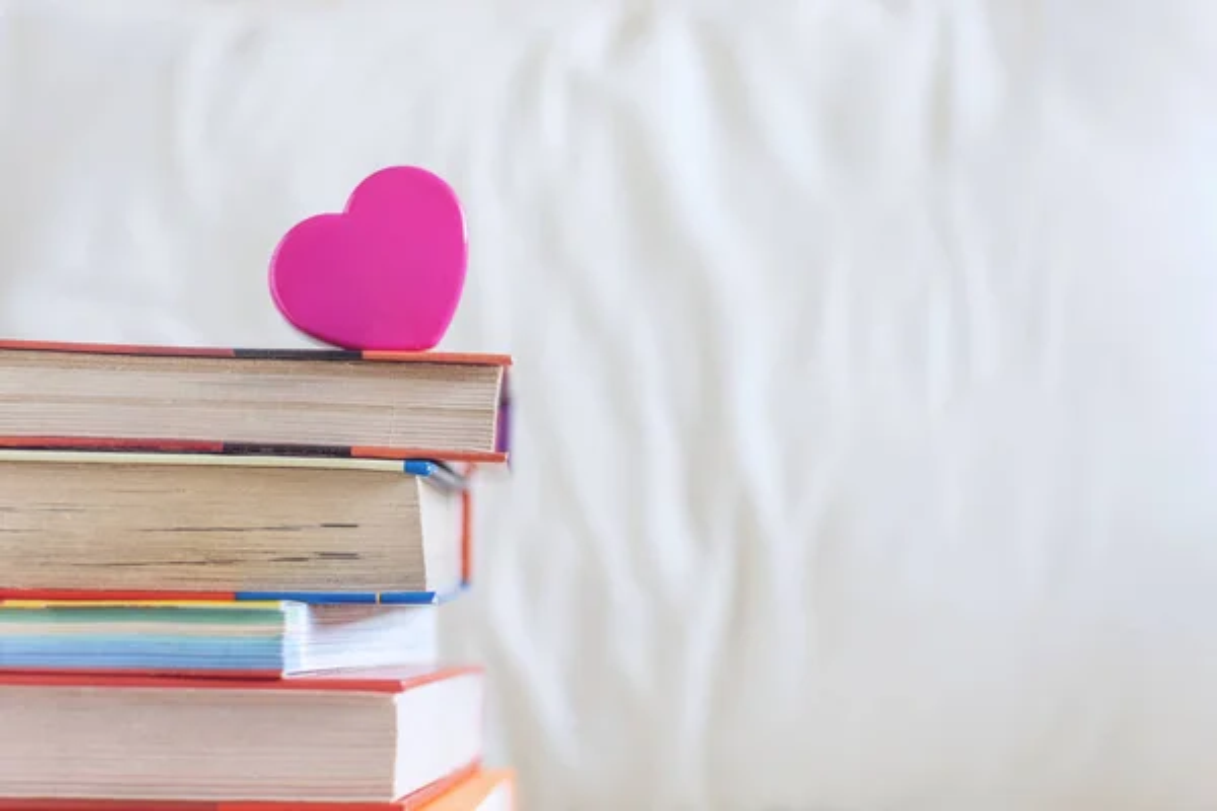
(1) Give me the depth of the heart-shaped object at pixel x=376, y=264.
Solution: 637 mm
(2) What's the actual width across the heart-shaped object at pixel x=376, y=264?
Solution: 59 mm
